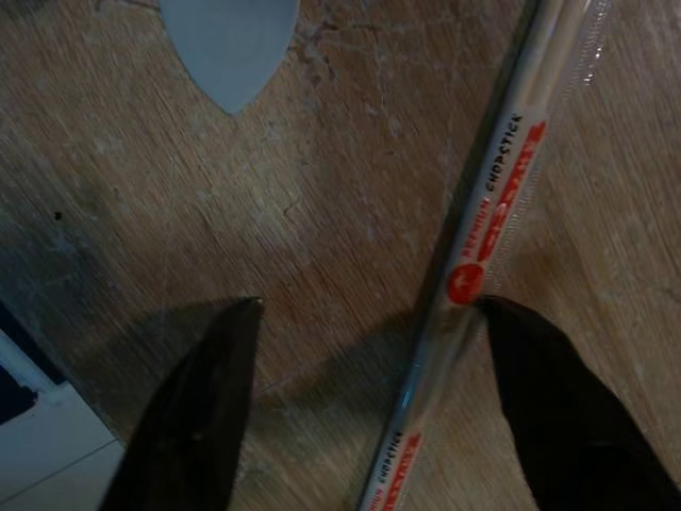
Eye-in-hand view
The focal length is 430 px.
1. From the camera, how far is the small pale scrap @ (229,37)?
It's roughly 89mm from the lens.
2. Which one is less deep in the scene, the spot at (66,98) or the spot at (325,473)?
Closer: the spot at (66,98)
3. Camera distance of the long chopstick wrapper @ (484,257)?
Around 102mm.
4. Is the camera closer to the spot at (397,466) than to the spot at (592,122)? Reply YES or NO.
NO
5. Give me the range from the camera to the spot at (48,164).
That's 96mm.
